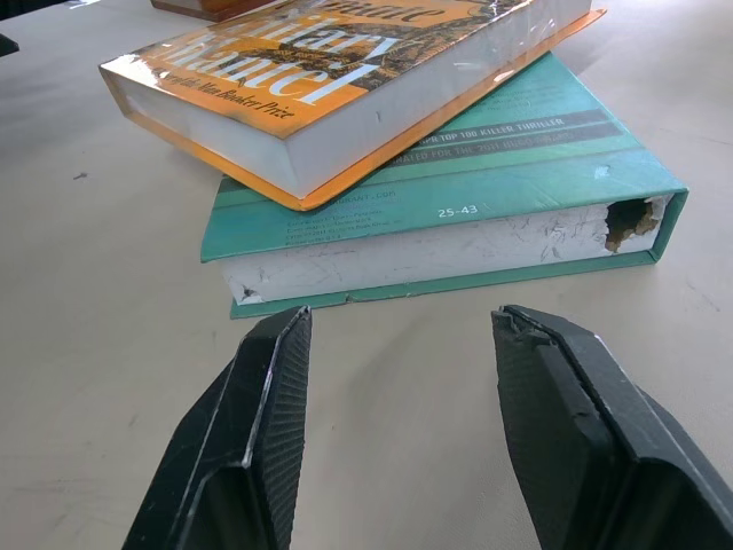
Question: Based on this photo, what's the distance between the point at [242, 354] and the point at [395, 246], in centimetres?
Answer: I'd say 8.0 centimetres.

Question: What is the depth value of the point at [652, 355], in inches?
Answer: About 4.7 inches.

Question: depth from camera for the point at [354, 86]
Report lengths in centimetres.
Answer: Around 14.9 centimetres.

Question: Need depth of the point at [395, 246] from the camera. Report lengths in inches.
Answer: It's 5.7 inches away.

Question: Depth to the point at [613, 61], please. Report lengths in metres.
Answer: Somewhere near 0.243 metres.

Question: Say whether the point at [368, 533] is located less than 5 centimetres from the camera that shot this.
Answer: Nope.

